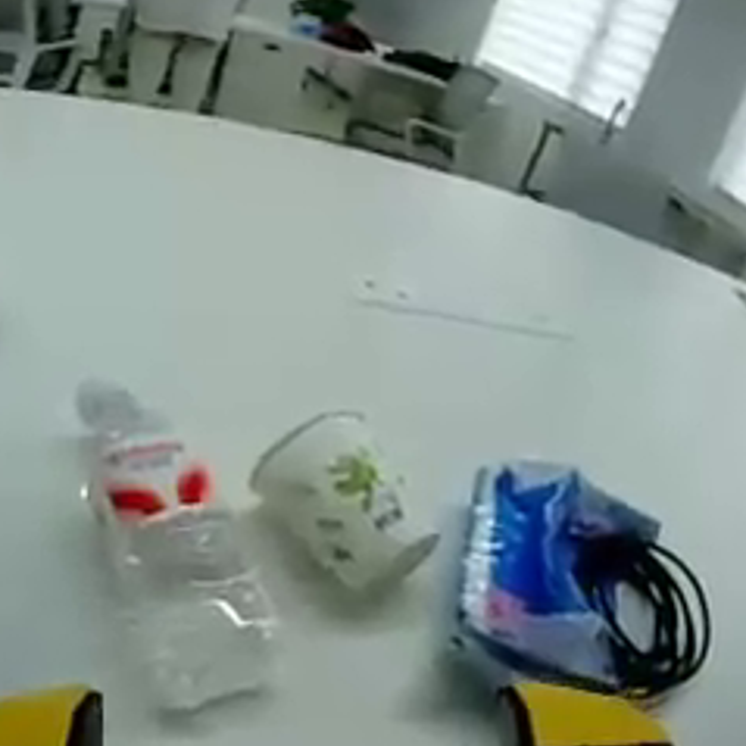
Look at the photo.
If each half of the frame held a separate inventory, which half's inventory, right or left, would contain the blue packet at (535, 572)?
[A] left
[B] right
B
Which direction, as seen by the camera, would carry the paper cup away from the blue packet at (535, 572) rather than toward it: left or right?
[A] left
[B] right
A
